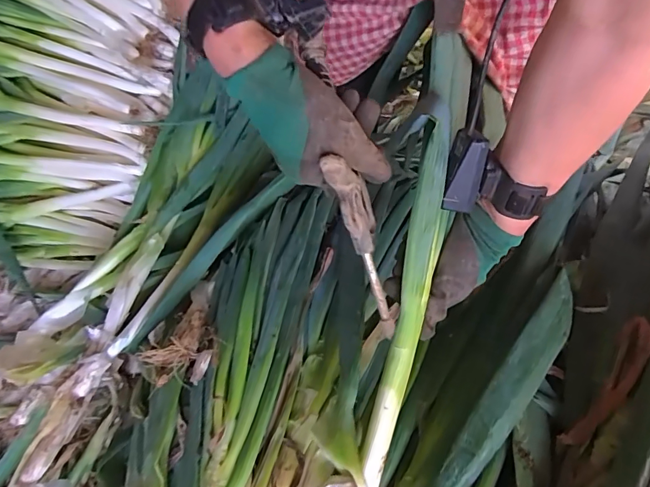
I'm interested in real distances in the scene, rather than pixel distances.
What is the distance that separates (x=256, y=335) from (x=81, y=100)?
0.811 meters

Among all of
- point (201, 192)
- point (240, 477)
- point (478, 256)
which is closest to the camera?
point (478, 256)

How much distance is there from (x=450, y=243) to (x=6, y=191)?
1.114 metres

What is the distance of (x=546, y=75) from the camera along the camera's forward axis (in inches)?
11.32

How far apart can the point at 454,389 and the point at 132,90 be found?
0.937 m

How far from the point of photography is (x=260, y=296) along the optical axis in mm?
564

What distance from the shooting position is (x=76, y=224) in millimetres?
1088

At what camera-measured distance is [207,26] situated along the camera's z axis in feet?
0.996

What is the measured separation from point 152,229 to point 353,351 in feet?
1.516

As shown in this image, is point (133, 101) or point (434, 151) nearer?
point (434, 151)

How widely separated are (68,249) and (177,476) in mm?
790

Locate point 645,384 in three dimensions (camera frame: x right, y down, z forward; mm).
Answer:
(281, 124, 354)

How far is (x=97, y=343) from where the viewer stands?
708mm

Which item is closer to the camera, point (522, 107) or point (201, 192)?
point (522, 107)

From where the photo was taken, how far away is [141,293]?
76.4 cm

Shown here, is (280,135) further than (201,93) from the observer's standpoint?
No

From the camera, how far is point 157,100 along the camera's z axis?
0.997 m

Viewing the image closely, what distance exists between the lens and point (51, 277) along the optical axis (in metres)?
1.128

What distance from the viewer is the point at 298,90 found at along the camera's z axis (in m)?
0.310

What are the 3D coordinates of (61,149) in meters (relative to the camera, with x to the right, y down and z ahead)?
(-0.597, -0.215, 1.042)

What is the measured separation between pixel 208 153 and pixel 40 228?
0.539 m

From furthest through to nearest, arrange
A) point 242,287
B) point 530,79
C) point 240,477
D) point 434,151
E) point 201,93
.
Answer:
point 201,93
point 242,287
point 240,477
point 434,151
point 530,79

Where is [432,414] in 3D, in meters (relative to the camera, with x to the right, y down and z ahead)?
(0.116, 0.185, 0.457)
